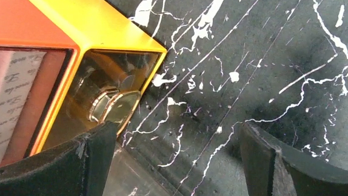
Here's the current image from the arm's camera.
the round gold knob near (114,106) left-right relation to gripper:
Left
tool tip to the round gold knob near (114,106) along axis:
15 millimetres
